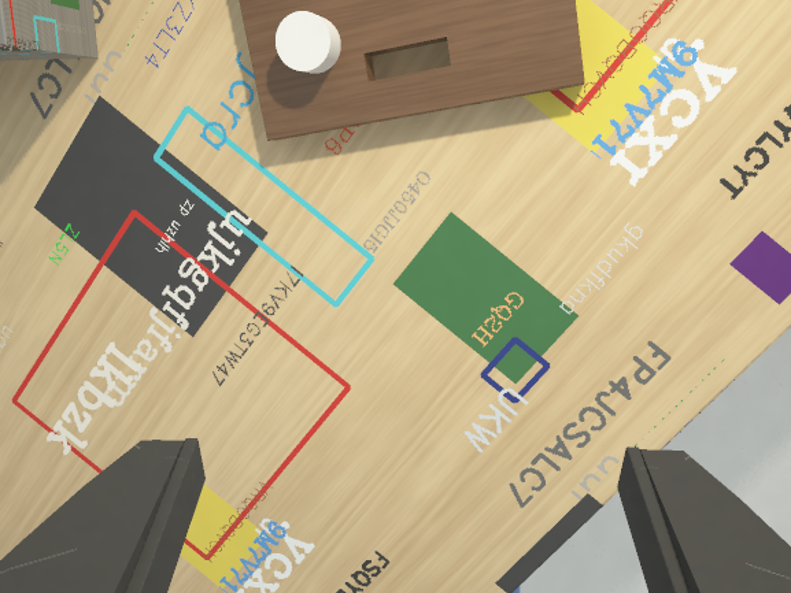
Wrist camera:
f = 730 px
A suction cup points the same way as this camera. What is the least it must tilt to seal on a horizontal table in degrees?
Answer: ~18 deg
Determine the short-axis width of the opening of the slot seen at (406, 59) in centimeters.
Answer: ~1.3 cm
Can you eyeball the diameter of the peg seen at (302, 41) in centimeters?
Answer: ~2.6 cm
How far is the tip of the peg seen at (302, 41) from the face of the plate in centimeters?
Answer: ~1.8 cm
